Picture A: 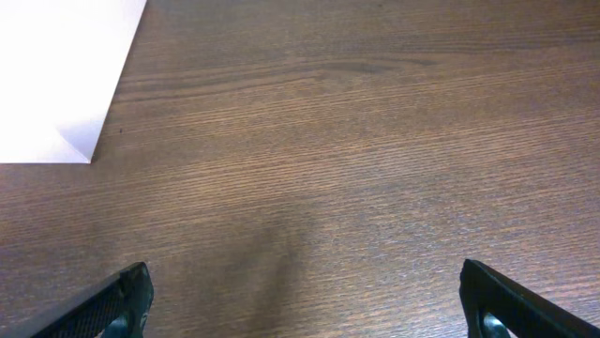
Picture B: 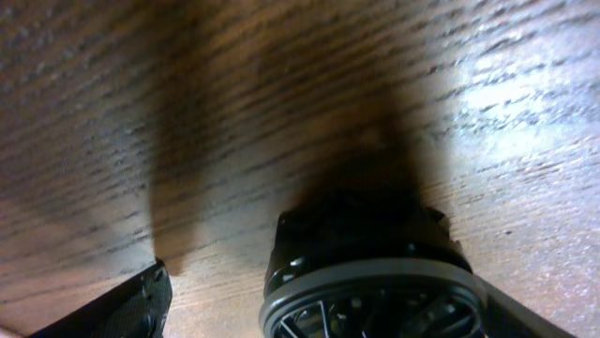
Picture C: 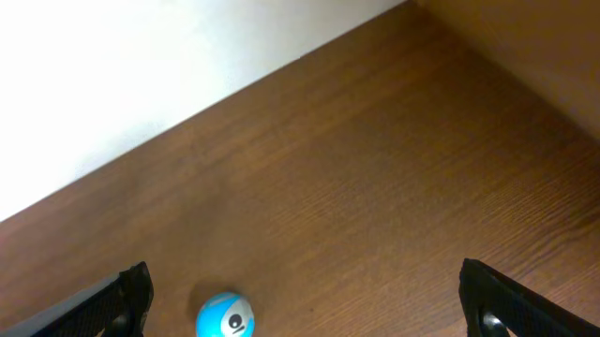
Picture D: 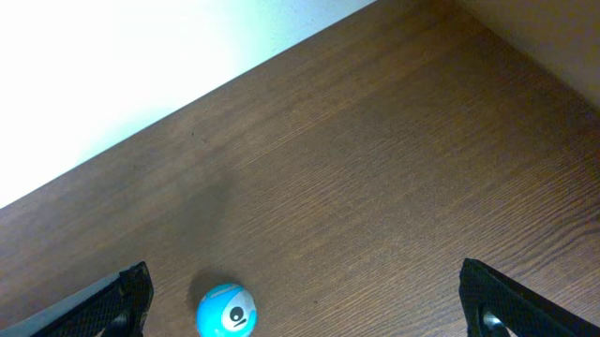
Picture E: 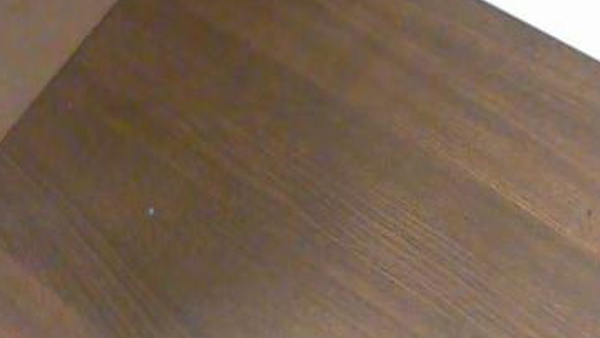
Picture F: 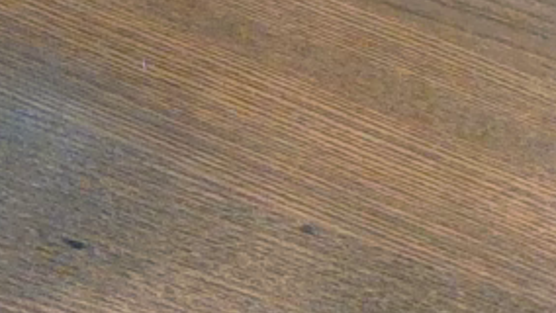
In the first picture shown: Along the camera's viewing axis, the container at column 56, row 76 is 18.2 centimeters out.
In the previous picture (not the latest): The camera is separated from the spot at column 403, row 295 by 41.8 centimeters.
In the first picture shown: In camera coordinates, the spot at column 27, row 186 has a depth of 20.0 centimeters.
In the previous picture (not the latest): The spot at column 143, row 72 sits 54.0 centimeters from the camera.
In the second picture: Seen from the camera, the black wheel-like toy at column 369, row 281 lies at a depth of 5.8 centimeters.
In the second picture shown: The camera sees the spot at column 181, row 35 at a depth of 5.0 centimeters.
